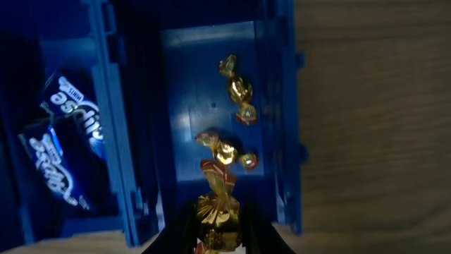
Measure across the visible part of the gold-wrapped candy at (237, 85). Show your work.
True span ≈ 6.1 cm
Edge pixels: (228, 57), (251, 124)
Apparent span = √((251 - 228)² + (124 - 57)²) = 71 px
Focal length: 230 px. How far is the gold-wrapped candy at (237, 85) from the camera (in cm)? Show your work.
Depth = focal length · true span / apparent span = 230 · 6.1 / 71 = 19.8 cm
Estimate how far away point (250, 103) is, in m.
0.204
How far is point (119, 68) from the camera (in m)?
0.122
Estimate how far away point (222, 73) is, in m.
0.200
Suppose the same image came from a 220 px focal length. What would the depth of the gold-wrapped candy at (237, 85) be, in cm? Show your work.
Depth = focal length · true span / apparent span = 220 · 6.1 / 71 = 18.9 cm
